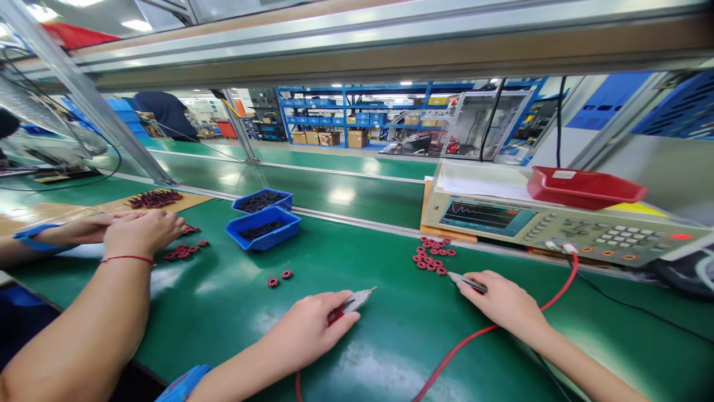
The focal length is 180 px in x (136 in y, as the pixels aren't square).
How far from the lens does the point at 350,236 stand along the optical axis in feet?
1.451

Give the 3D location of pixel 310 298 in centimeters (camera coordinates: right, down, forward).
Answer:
(-6.2, 15.3, 21.5)

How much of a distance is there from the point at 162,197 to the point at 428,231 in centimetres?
88.5

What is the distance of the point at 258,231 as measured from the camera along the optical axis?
1.436ft

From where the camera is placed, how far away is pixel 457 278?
322 mm

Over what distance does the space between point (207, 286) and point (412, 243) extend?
1.385 feet

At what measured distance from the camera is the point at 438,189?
1.268 feet

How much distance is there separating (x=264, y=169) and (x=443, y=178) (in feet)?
3.589

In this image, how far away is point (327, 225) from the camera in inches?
18.91

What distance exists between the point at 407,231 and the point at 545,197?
280mm

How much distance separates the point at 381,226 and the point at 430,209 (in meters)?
0.143

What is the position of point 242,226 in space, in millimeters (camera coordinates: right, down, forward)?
(-287, 70, 425)

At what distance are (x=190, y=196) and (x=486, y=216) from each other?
3.056 ft

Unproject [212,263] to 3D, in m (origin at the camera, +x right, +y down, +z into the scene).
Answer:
(-0.317, 0.166, 0.375)

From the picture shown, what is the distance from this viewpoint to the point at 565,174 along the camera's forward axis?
0.371 metres

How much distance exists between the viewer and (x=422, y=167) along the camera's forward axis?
50.63 inches

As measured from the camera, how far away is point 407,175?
5.072 ft

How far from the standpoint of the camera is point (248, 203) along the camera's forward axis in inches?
20.44
